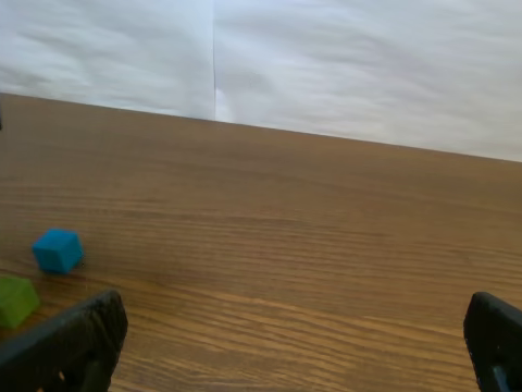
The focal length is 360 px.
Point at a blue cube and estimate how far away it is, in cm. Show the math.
Position in the image: (57, 248)
Opposite edges: (41, 268), (75, 234)
Apparent size = √((75 - 41)² + (268 - 234)²) = 48 px
Real size ≈ 4.2 cm
Depth = focal length · real size / apparent size = 360 · 4.2 / 48 = 31.5 cm
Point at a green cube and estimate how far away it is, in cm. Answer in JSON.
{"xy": [5, 301], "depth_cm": 25.8}
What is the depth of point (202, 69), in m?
0.60
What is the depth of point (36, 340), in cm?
7.0
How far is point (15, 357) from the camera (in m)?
0.07
